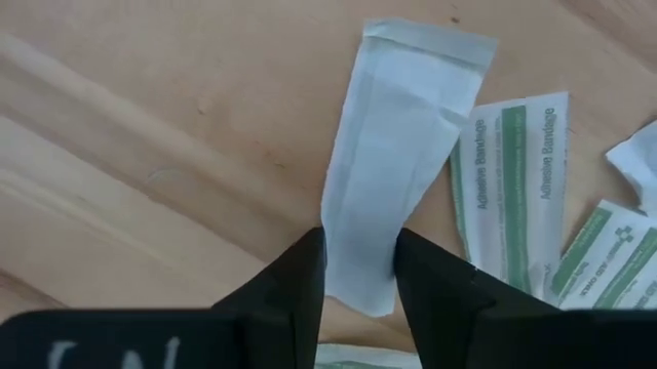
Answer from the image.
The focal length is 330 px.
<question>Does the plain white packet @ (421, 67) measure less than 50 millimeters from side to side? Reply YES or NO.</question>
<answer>YES</answer>
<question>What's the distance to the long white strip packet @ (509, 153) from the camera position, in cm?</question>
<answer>9.8 centimeters</answer>
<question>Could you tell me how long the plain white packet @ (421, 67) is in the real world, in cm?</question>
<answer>9.0 centimeters</answer>
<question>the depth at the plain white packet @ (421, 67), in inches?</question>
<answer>3.5 inches</answer>
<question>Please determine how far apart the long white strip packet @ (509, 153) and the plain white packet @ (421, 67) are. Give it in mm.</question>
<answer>37 millimeters</answer>
